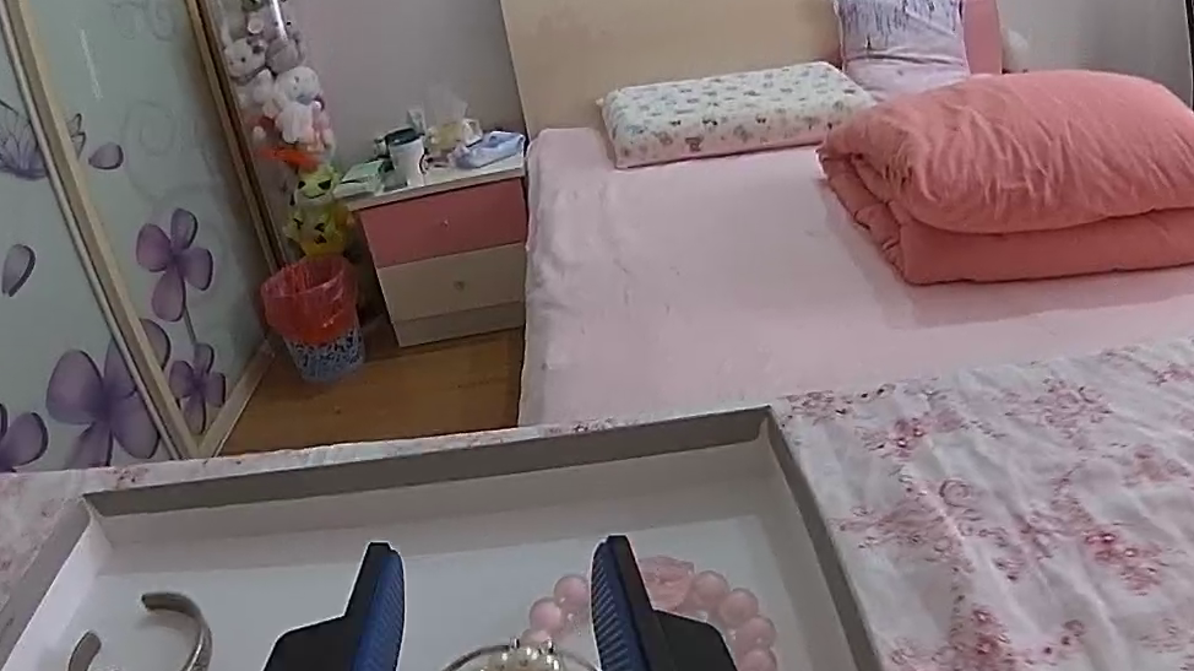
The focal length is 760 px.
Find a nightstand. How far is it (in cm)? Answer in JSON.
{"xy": [449, 242], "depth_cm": 195.2}
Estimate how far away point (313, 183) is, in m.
2.041
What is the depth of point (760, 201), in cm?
136.6
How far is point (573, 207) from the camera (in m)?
1.517
